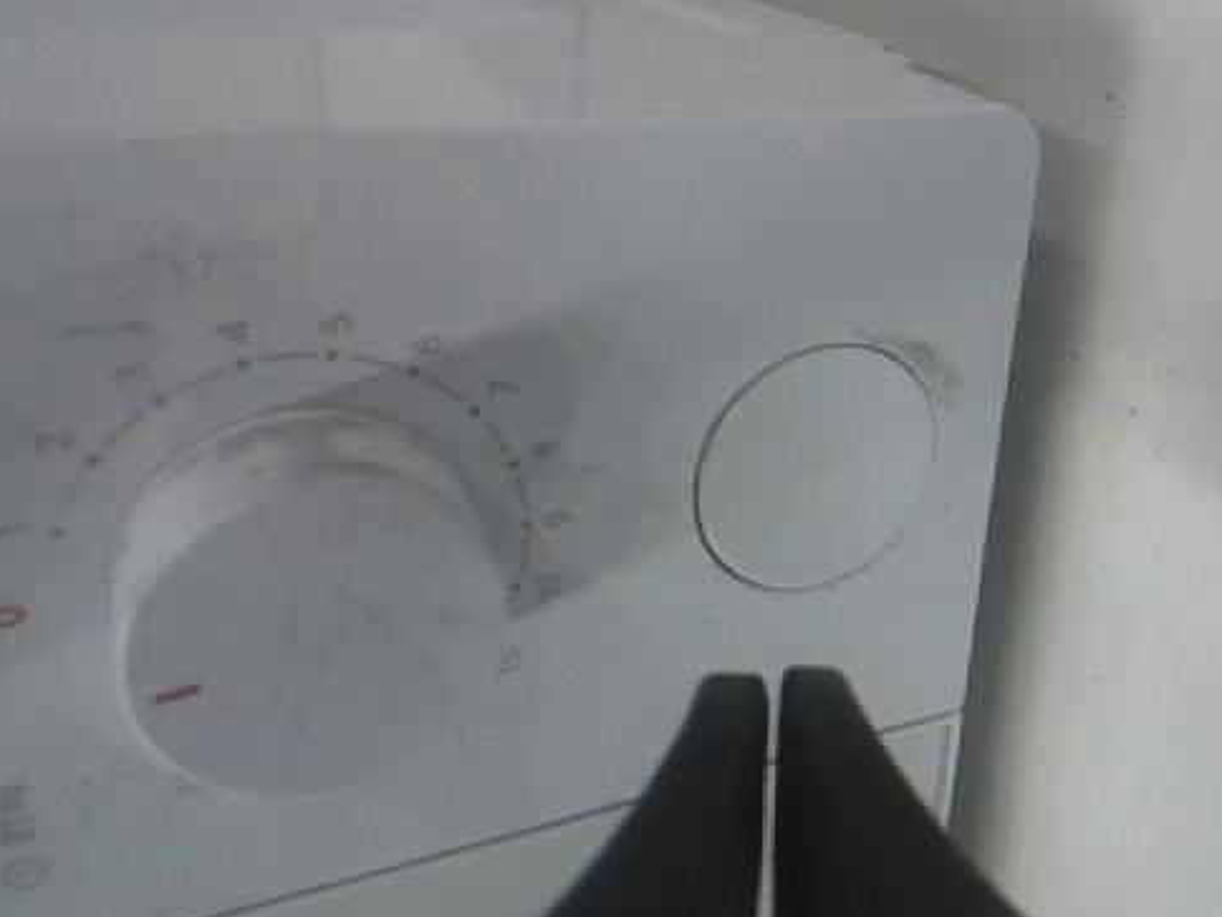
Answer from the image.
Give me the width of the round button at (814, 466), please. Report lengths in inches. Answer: approx. 1.4 in
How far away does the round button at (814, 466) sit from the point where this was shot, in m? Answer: approx. 0.164 m
